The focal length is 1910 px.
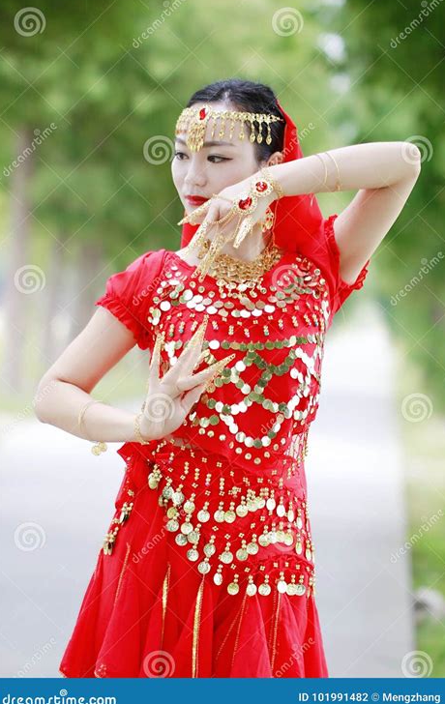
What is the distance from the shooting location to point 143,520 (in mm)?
3221

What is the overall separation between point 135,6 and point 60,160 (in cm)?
938

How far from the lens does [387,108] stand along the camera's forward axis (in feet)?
32.8

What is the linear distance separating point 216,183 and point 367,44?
5578mm

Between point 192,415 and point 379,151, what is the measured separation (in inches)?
21.8

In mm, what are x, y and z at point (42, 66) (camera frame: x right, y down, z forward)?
(-1341, -2124, 14185)

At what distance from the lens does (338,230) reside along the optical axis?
135 inches

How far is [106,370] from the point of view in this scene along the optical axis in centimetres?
328

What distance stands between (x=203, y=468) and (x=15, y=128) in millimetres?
13738

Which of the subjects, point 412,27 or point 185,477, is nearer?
point 185,477

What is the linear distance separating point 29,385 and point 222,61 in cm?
550

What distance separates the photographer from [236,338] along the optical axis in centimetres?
315

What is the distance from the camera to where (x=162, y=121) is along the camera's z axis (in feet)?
49.0

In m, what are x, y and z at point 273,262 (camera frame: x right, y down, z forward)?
(0.09, -0.16, 3.34)

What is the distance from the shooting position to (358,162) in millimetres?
3210

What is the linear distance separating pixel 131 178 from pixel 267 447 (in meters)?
13.1

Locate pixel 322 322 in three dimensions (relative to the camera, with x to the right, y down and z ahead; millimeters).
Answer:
(172, -51, 3283)

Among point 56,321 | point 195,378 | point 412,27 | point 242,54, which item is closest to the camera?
point 195,378

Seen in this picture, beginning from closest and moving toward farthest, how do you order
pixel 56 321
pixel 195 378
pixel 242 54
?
1. pixel 195 378
2. pixel 242 54
3. pixel 56 321

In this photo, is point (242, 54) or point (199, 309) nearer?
point (199, 309)

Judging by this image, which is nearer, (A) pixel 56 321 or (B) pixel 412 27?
(B) pixel 412 27

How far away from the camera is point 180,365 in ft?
9.57

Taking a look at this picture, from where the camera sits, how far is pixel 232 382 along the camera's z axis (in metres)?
3.13
